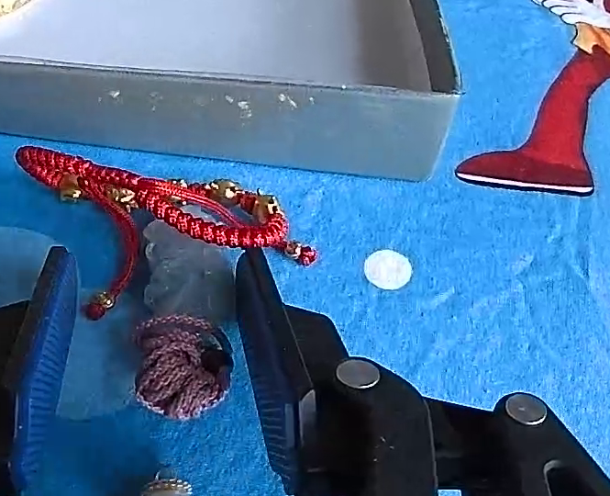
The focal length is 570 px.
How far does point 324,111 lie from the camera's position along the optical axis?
14.4cm

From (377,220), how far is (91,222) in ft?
0.256

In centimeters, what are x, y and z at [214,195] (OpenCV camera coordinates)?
(-2.4, -1.4, 14.6)

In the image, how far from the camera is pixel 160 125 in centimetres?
15.0

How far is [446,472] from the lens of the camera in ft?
0.262

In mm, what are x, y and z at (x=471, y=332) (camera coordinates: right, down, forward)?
(42, 22, 139)

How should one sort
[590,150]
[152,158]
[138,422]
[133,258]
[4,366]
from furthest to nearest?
[590,150], [152,158], [133,258], [138,422], [4,366]

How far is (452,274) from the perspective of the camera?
0.149 meters

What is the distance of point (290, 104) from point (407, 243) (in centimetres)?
4.9

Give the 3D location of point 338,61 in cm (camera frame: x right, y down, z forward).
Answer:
(1.4, -6.6, 19.6)

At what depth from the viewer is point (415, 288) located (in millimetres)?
145

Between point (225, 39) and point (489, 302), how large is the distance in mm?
132

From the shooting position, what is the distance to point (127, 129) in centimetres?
15.2

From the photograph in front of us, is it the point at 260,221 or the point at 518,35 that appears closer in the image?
the point at 260,221

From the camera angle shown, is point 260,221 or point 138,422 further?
point 260,221

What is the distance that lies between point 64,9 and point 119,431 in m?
0.173

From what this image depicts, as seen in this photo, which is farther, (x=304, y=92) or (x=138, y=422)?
(x=304, y=92)

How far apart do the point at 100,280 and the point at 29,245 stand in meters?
0.023

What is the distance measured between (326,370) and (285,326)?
0.013m

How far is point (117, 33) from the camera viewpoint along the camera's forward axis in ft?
0.635

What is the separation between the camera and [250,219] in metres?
0.145

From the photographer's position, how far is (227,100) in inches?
5.57

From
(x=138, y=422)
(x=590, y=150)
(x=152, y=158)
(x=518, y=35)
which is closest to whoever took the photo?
(x=138, y=422)
